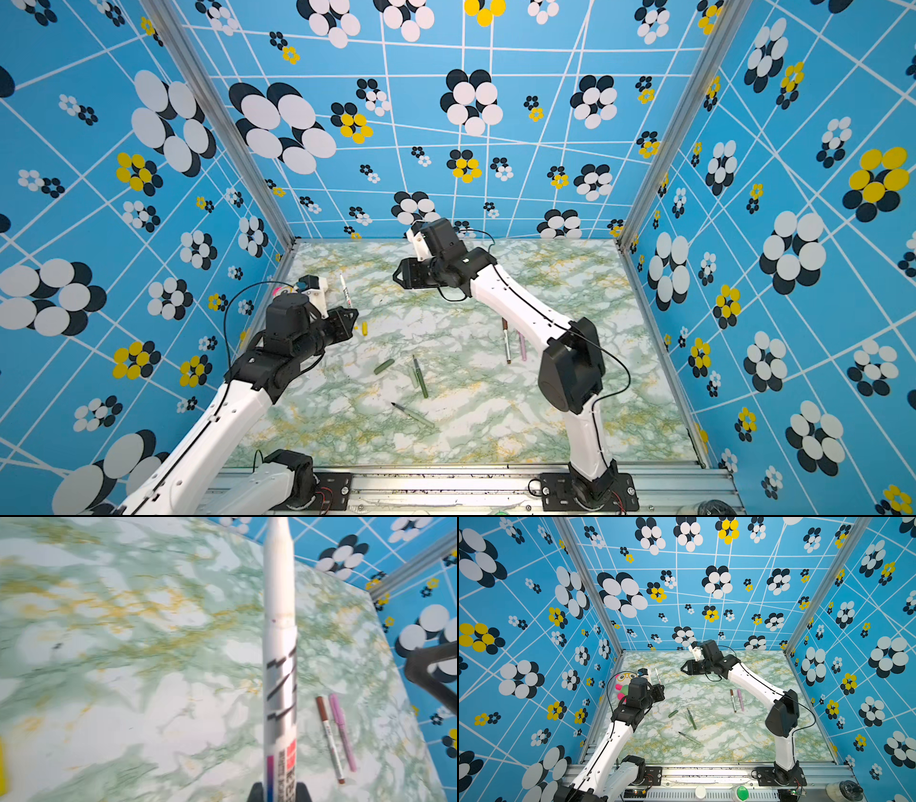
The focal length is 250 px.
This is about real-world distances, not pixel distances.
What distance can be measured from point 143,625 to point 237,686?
14.6 cm

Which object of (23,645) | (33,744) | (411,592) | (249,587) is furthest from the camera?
(411,592)

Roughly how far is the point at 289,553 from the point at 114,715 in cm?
27.0

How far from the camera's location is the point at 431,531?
1.898 feet

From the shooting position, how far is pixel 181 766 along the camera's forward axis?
11.67 inches

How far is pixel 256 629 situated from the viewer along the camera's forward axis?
0.43 m

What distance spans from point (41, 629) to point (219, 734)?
21.2 cm

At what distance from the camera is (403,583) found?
2.345ft

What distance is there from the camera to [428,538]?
60.2 centimetres

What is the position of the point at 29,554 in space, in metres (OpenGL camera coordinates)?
(-0.202, 0.104, -0.307)

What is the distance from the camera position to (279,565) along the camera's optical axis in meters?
0.06

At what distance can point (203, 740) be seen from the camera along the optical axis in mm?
320

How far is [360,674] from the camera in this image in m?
0.55

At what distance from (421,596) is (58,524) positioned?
86.3cm

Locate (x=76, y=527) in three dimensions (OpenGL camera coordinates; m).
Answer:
(-0.179, 0.151, -0.343)

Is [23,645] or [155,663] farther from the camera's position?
[155,663]

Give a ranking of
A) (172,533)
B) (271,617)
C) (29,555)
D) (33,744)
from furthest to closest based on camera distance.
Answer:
(172,533), (29,555), (33,744), (271,617)

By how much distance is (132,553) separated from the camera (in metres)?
0.37

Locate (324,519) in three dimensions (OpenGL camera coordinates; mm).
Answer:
(220, 299, -530)

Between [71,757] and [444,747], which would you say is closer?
[71,757]

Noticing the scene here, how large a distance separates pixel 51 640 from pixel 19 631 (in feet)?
0.08

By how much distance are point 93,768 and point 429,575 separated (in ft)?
2.94

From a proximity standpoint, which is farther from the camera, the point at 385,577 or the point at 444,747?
the point at 385,577
